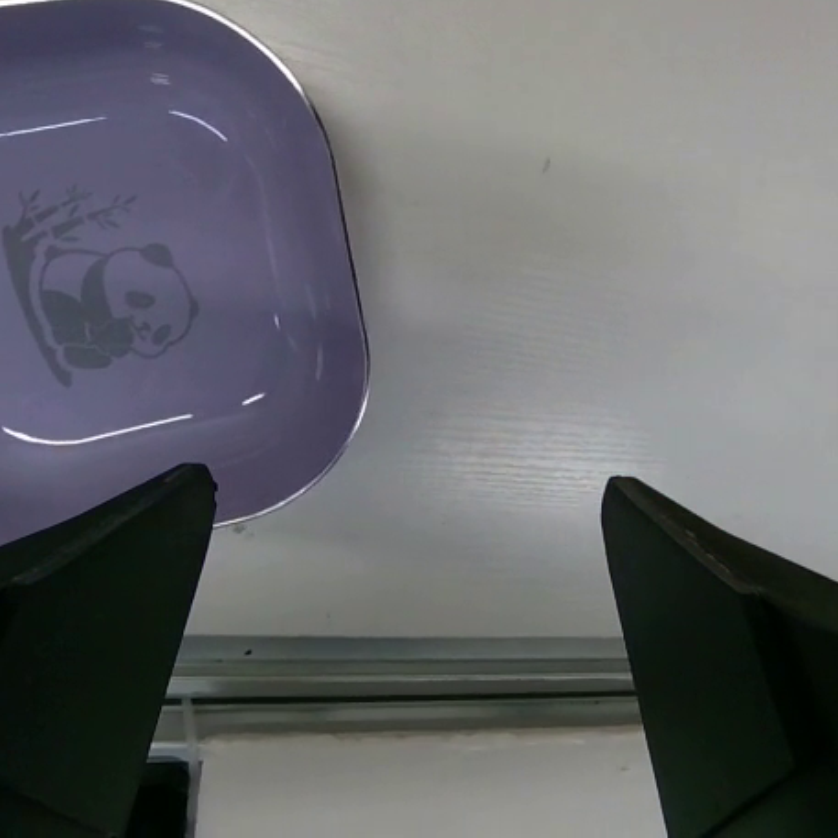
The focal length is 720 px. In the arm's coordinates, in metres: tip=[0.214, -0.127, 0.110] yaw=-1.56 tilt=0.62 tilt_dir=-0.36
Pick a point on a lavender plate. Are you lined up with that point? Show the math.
Lavender plate: pixel (99, 279)
Where the gripper would land if lowered vertically: (356, 392)
Gap right in the image: about -0.073 m
Gap up in the image: about 0.031 m
Image right, in the arm's axes = (cos(yaw), sin(yaw)) = (cos(-1.56), sin(-1.56)) = (0.011, -1.000)
Image up, in the arm's axes = (-sin(yaw), cos(yaw)) = (1.000, 0.011)
Move = gap right * image right + gap up * image up = -0.073 * (0.011, -1.000) + 0.031 * (1.000, 0.011) = (0.030, 0.073) m
Goal = tip + move = (0.214, -0.127) + (0.030, 0.073) = (0.244, -0.054) m
Distance to move = sqrt(0.030^2 + 0.073^2) = 0.079 m
Lined up (within 0.02 m)? 0.079 >= 0.02, so no
